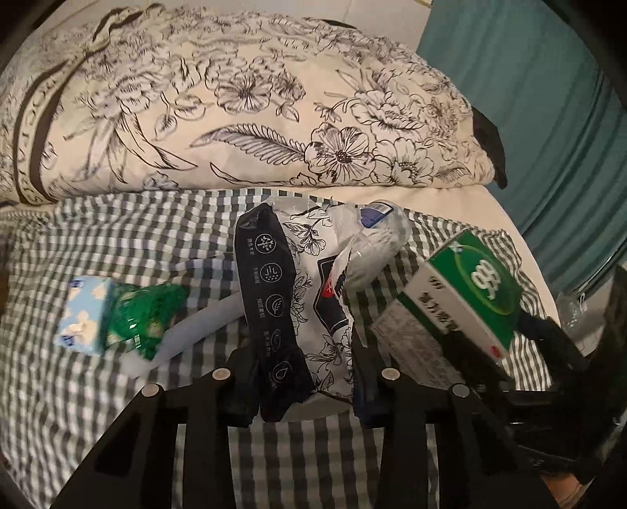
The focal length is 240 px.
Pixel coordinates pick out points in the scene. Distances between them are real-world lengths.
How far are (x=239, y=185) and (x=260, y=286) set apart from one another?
203 mm

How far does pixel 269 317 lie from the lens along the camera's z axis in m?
0.103

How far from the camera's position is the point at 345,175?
30.3 centimetres

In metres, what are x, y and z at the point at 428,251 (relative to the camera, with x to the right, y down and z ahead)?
(0.150, -0.020, 0.266)

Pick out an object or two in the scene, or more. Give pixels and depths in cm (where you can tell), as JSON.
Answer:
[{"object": "large floral pillow", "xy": [235, 109], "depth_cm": 22.6}, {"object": "teal curtain", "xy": [548, 98]}, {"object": "checked cloth", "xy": [117, 235], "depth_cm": 20.4}, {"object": "clear plastic bottle", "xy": [376, 238]}, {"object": "black-and-white floral packet", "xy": [298, 298], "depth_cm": 10.9}, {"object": "light blue tissue pack", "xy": [80, 309]}]

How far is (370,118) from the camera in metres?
0.284

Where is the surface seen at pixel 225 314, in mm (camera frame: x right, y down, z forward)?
(-64, 37, 186)

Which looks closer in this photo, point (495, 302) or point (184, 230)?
point (495, 302)

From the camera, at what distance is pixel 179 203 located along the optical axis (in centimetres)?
24.4

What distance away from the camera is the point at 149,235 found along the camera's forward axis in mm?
213

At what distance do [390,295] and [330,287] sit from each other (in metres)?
0.142

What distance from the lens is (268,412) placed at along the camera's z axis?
9.1cm

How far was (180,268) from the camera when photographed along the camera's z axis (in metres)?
0.206

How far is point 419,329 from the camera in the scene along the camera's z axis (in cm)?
14.3

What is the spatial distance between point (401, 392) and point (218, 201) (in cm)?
26.4

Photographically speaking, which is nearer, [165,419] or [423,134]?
[165,419]

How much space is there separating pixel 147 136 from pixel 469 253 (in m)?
0.332

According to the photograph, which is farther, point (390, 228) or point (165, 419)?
point (390, 228)
